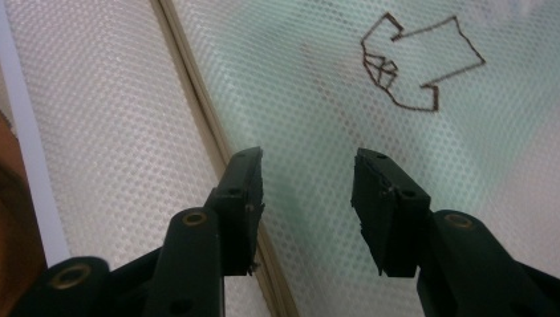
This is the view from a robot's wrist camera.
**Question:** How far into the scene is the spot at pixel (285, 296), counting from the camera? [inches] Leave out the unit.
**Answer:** 5.4

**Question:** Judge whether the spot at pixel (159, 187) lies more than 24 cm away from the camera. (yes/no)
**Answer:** no

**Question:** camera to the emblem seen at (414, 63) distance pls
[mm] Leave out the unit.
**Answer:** 171

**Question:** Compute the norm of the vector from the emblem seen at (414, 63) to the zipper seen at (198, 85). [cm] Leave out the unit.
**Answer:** 12.7

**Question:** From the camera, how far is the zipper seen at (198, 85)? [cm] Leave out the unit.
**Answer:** 15.7

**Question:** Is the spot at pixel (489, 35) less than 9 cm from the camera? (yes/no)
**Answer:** no

